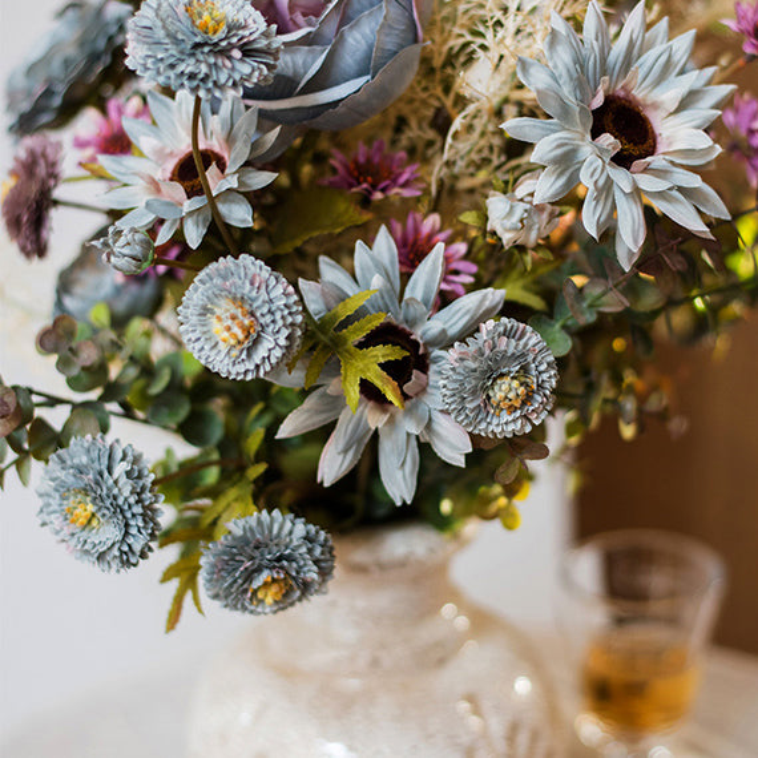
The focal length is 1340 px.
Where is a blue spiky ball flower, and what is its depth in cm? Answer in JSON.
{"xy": [100, 502], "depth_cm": 42.6}
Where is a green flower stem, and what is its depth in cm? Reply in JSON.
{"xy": [205, 178], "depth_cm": 42.0}
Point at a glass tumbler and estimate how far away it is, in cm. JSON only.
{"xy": [638, 633], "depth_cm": 70.3}
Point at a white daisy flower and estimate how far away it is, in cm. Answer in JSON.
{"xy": [404, 371], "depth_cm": 45.4}
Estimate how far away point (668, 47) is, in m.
0.45
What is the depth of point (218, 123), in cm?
44.1
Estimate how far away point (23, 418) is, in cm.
46.7
